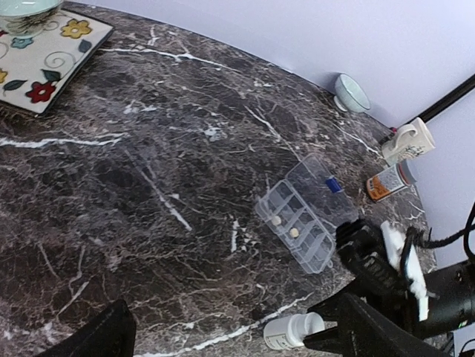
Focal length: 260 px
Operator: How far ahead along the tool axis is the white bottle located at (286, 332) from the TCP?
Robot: That'd be 2.7 in.
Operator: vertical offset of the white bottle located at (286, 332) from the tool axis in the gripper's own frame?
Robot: You'd move 5.0 in down.
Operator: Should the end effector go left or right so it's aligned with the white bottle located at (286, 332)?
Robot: Right, judging by the image.
